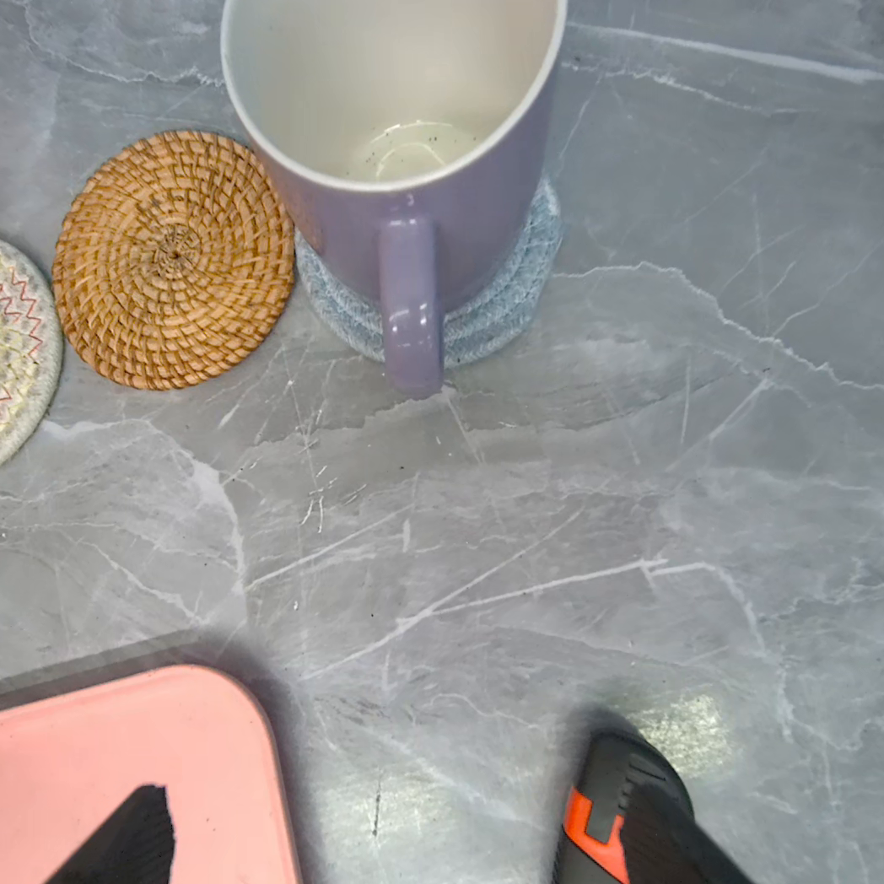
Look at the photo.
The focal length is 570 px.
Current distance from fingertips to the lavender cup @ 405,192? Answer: roughly 123 millimetres
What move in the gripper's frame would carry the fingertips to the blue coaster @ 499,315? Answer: right by 38 millimetres; up by 46 millimetres; forward by 159 millimetres
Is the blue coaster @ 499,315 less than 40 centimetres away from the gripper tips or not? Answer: yes
